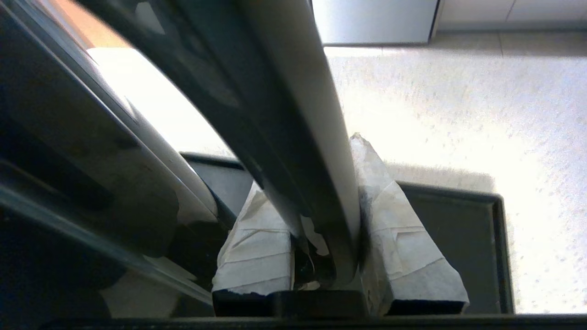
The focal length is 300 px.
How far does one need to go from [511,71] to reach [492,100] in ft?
0.178

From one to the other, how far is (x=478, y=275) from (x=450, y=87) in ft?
0.682

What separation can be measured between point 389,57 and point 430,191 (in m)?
0.192

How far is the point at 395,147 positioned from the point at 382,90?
83 mm

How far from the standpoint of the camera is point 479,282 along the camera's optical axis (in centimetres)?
24.2

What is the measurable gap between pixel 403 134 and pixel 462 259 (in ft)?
0.436

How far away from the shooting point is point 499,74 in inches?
13.40

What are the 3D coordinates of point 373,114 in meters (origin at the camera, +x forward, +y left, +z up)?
(0.335, -0.090, 0.060)

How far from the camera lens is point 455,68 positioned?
354 millimetres

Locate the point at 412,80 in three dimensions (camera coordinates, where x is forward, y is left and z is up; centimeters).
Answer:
(35.4, -14.1, 10.4)

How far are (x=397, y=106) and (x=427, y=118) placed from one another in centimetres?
3.5

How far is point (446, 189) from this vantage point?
280 millimetres

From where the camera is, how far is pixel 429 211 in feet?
0.902

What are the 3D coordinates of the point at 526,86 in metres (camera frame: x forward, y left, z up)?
(0.325, -0.258, 0.089)

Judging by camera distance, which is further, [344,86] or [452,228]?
[344,86]

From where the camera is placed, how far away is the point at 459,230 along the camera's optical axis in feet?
0.868

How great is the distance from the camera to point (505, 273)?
24.2 cm

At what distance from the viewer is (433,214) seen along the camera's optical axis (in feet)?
0.899

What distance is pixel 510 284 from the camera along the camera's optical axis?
0.782 ft

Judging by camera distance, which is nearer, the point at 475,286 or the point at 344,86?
the point at 475,286
